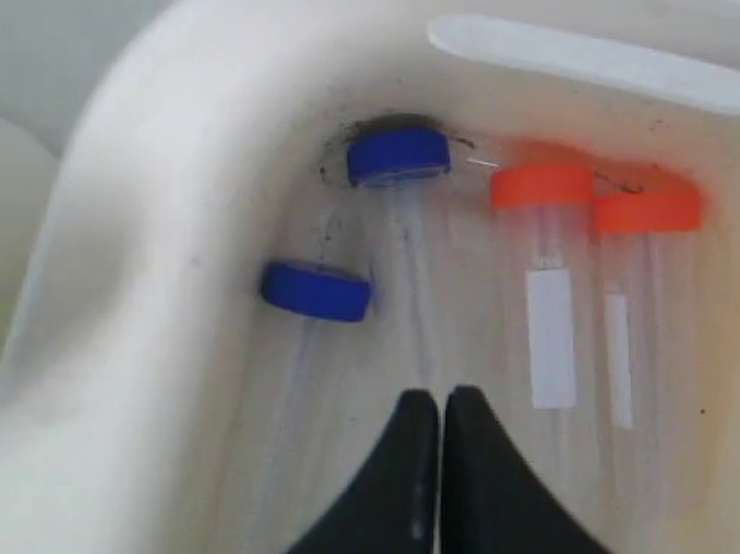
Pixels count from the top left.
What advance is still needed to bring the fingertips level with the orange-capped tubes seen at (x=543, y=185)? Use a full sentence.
For the fingertips to be even with the orange-capped tubes, the arm must advance 13.0 cm.
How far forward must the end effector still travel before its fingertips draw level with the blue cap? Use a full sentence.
Depth-wise, along the approach, the blue cap lies in front of the fingers by 12.4 cm.
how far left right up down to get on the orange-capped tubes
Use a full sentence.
Relative to where the gripper currently aims, the orange-capped tubes lie 3.3 cm to the right and 0.6 cm up.
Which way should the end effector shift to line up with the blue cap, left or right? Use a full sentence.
To bring the tool in line with the blue cap, nudge it left.
